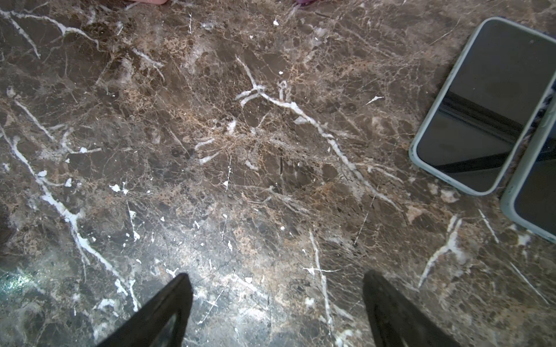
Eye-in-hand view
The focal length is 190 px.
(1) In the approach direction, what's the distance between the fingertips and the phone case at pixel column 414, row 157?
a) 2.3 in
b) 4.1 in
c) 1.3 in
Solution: b
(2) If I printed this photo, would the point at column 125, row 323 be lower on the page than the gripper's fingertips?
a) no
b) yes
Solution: b
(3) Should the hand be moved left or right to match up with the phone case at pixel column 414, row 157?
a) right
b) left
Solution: a
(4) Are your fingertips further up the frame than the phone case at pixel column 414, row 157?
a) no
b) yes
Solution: a
